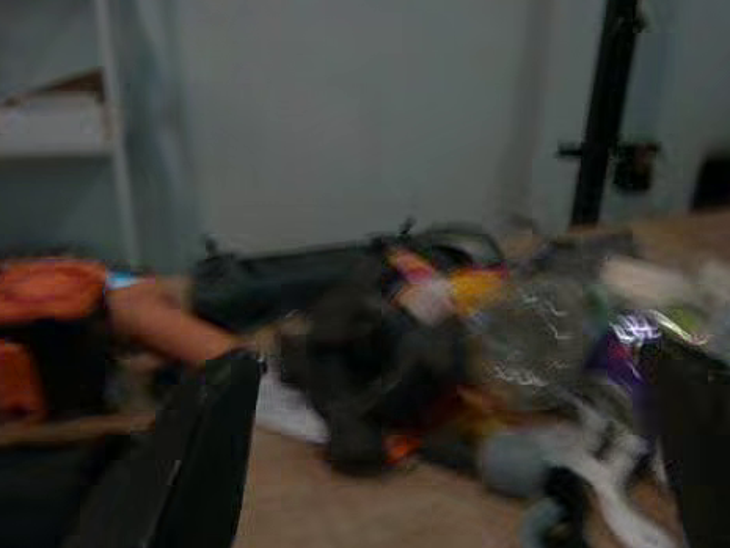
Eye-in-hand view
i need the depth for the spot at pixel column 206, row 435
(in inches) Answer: 3.2
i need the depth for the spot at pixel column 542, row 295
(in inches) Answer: 13.3
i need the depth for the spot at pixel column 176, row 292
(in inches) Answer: 19.2
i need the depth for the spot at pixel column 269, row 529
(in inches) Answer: 12.7
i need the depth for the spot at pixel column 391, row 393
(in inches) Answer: 13.5
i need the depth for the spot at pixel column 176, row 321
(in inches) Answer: 17.4
